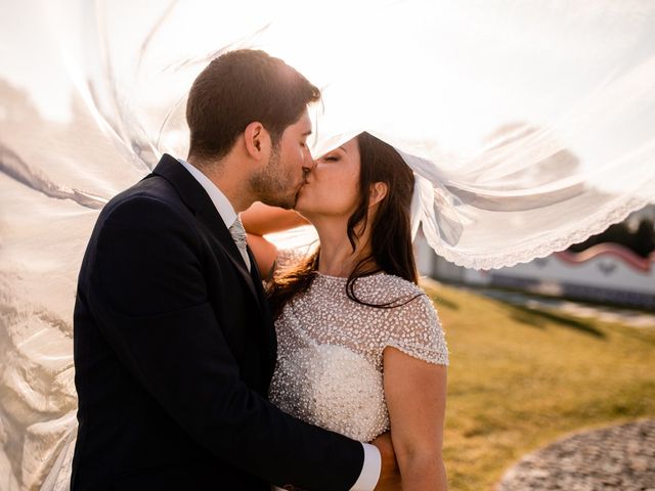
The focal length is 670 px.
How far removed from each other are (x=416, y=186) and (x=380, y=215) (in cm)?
26

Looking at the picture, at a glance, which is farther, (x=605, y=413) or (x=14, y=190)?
(x=605, y=413)

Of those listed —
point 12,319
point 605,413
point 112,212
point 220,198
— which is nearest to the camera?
point 112,212

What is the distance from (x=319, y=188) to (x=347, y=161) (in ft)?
0.58

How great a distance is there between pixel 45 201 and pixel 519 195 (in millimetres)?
1961

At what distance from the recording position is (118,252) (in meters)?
1.86

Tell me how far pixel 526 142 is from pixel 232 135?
1.18 meters

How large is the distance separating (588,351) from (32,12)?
11.9 metres

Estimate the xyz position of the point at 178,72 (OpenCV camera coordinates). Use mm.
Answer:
(-588, -685, 2627)

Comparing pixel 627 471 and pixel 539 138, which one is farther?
pixel 627 471

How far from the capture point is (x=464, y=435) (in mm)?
7562

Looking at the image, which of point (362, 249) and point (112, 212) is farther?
point (362, 249)

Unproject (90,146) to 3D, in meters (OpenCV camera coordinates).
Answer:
(-0.96, -0.40, 2.71)

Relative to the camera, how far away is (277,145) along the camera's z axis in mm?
2461

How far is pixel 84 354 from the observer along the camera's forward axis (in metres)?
2.04

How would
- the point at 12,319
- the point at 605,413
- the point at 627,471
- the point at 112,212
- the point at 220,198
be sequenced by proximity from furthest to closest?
the point at 605,413
the point at 627,471
the point at 12,319
the point at 220,198
the point at 112,212

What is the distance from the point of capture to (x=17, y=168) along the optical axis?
266cm

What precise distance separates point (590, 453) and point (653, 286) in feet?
45.6

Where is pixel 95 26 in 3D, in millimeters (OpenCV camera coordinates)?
(-885, -838, 2539)

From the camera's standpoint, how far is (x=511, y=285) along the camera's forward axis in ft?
75.5

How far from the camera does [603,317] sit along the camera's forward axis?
16.7 m

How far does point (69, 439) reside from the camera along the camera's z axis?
2.90 metres

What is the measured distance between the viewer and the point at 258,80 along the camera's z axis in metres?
2.36
